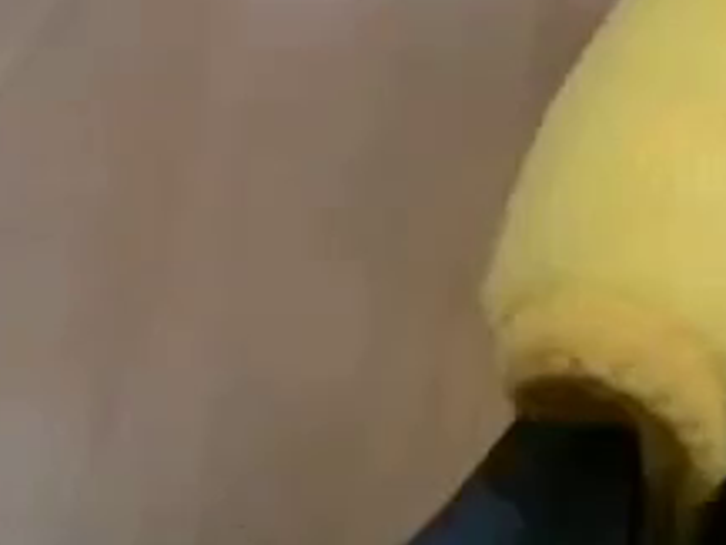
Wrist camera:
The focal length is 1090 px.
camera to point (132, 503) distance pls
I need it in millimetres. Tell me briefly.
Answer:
The estimated depth of point (132, 503) from the camera is 107 mm.
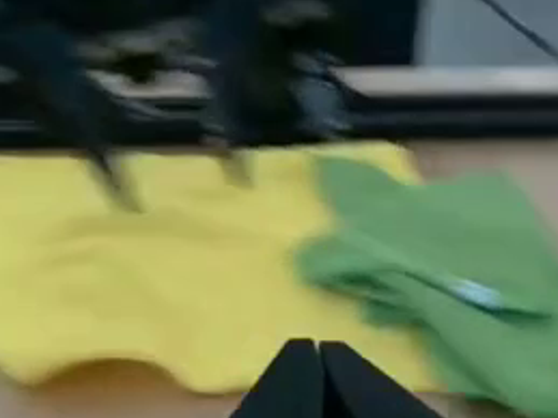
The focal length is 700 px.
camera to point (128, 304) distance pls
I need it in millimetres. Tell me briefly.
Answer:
The estimated depth of point (128, 304) from the camera is 423 mm.
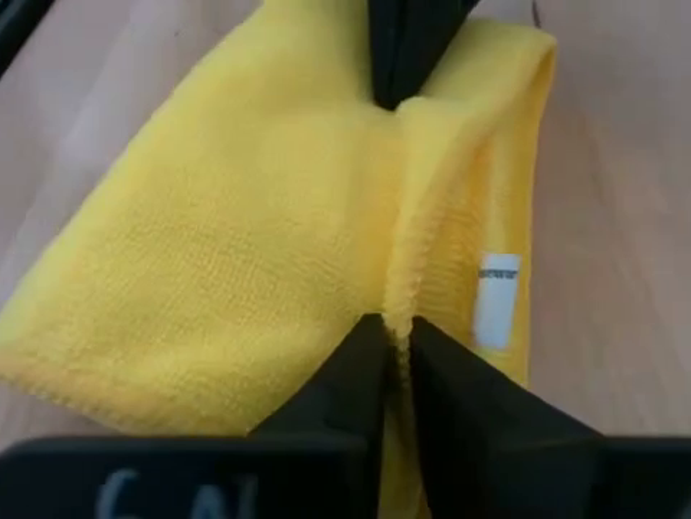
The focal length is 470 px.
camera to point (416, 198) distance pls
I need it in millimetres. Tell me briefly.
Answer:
The estimated depth of point (416, 198) from the camera is 122 mm.
